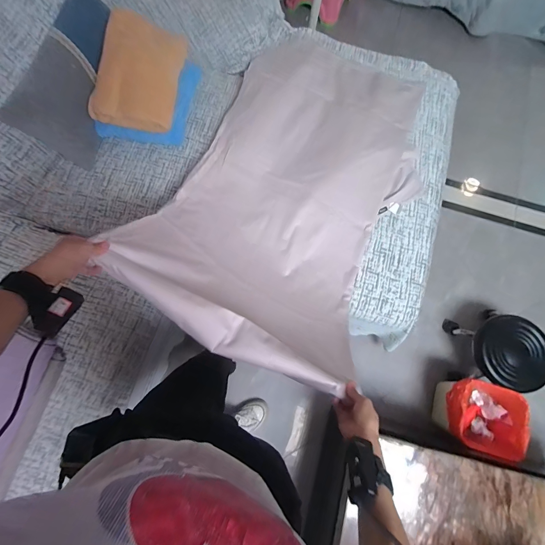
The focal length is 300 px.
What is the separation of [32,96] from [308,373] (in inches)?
45.97

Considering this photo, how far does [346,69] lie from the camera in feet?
3.92

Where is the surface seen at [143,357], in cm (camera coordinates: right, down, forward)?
(-42.5, 28.0, 100.3)

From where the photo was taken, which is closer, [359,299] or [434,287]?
[359,299]

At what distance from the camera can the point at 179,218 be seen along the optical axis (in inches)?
34.55

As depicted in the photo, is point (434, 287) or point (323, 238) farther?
point (434, 287)

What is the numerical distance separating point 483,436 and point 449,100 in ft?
4.32

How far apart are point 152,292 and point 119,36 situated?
84.5 cm

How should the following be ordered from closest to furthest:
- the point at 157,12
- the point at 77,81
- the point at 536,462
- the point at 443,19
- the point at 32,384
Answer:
the point at 32,384 < the point at 77,81 < the point at 157,12 < the point at 536,462 < the point at 443,19

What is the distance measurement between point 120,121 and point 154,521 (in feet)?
3.63

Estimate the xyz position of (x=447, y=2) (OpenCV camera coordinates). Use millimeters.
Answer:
(1086, -1678, 1888)

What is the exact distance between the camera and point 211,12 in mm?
1126

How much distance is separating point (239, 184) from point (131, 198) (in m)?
0.39

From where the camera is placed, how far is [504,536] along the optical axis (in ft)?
2.74

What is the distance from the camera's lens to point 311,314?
83.8cm

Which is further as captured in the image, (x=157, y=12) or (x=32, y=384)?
(x=157, y=12)

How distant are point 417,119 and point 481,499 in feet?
4.05

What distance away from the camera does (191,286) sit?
724 millimetres

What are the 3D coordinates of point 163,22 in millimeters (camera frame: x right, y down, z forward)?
(-408, -937, 1137)

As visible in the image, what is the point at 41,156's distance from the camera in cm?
101.9

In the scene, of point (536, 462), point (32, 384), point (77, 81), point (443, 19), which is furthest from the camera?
point (443, 19)

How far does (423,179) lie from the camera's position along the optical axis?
1072 mm

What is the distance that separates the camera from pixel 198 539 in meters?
0.20
